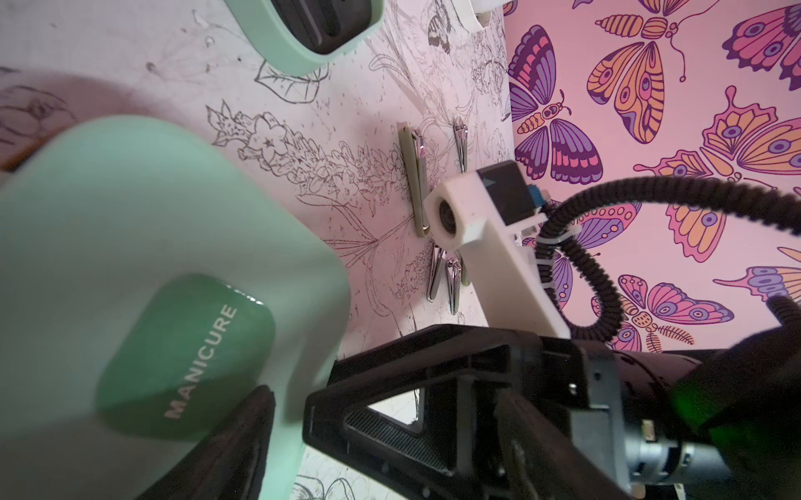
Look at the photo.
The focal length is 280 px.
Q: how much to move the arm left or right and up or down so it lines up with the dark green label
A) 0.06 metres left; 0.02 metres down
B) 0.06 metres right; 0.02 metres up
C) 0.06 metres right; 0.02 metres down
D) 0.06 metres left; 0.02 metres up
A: D)
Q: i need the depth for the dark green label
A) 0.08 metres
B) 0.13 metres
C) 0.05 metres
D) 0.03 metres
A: A)
